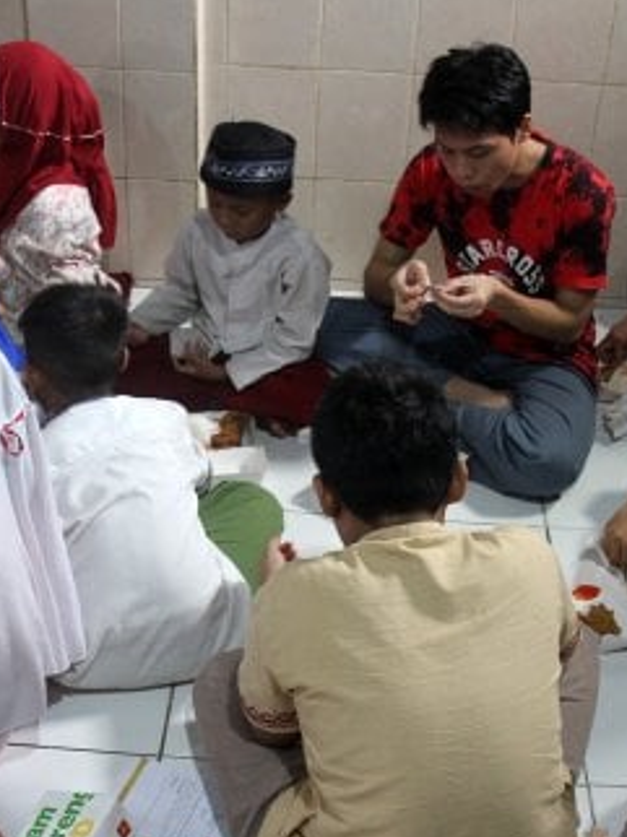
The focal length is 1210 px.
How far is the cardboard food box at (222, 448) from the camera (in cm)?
303.5
